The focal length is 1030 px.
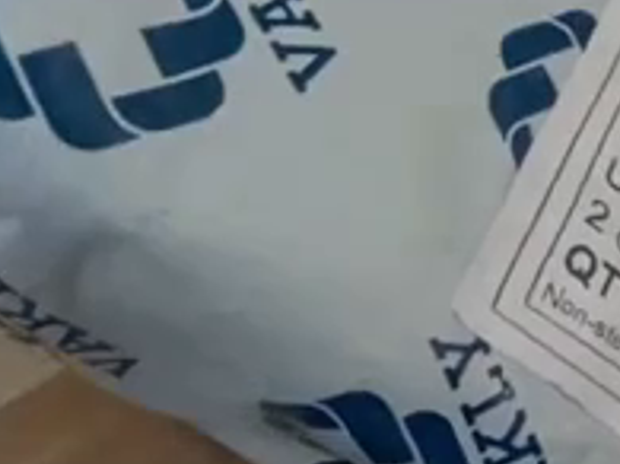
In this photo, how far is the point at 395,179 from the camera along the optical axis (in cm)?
9.9

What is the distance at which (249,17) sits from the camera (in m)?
0.100

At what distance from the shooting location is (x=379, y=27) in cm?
10.4

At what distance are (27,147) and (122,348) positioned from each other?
0.83 inches

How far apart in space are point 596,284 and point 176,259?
41mm

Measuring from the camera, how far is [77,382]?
13.9 centimetres

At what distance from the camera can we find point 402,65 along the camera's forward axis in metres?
0.103

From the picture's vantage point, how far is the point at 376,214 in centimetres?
9.7

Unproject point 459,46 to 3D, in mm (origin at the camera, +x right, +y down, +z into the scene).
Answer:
(15, -19, 106)

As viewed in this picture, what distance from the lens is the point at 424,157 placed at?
0.100m

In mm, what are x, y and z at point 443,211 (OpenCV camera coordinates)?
(13, -2, 99)

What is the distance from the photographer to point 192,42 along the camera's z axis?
98 mm

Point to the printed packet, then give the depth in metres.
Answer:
(488,227), 0.100 metres

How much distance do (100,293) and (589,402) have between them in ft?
0.152

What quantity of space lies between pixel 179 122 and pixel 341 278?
0.019 metres
